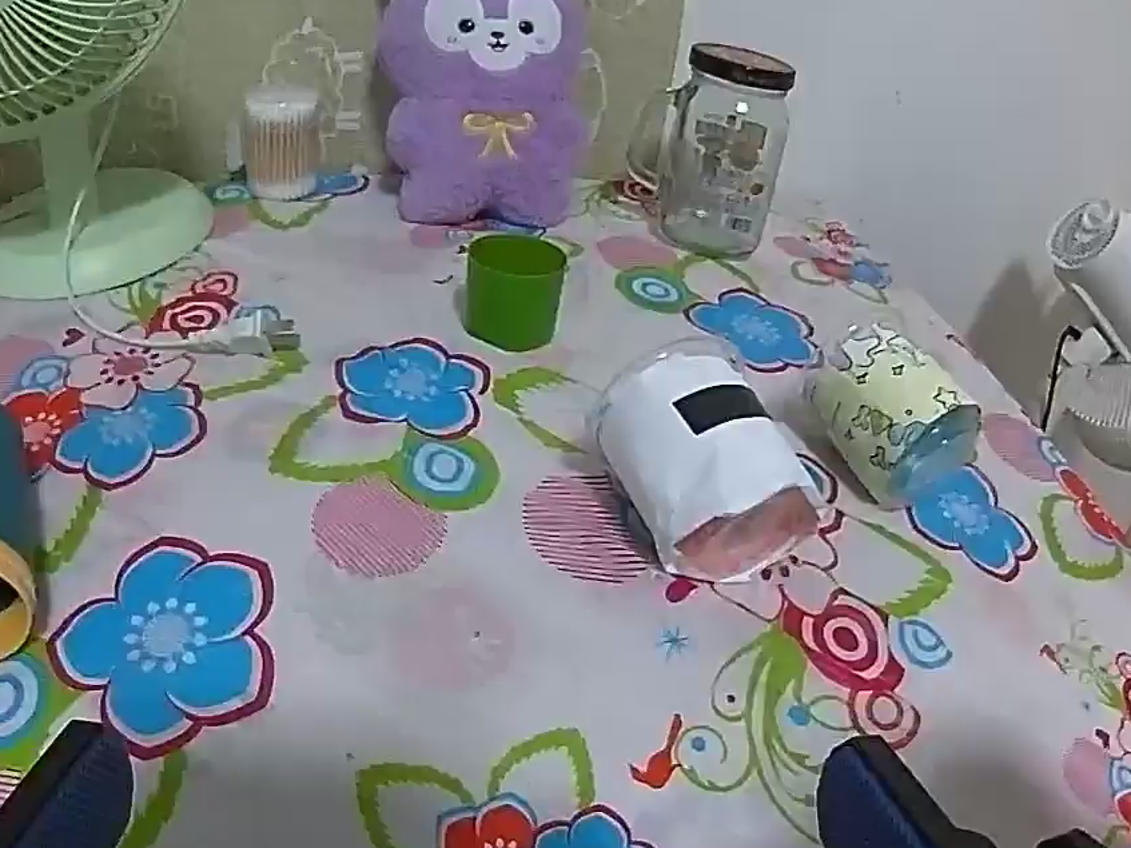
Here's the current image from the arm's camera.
Is it correct to say that the white-wrapped cup @ x=705, y=465 sits nearer to the camera than the purple plush toy? yes
To get rid of the cotton-swab jar with a single half-width crop, which side should I cut away, left or right? left
If two balls were rolled at equal speed straight from the camera, one to the purple plush toy and one to the white-wrapped cup @ x=705, y=465, which object would be hit later, the purple plush toy or the white-wrapped cup @ x=705, y=465? the purple plush toy
Suppose the picture is shown in a mirror. Does the cotton-swab jar then appear on the right? yes
Scanning the image left to right, which of the purple plush toy or the green desk fan would the arm reach last? the purple plush toy
If the camera fired its flash, would the green desk fan catch less of that light than the cotton-swab jar? no
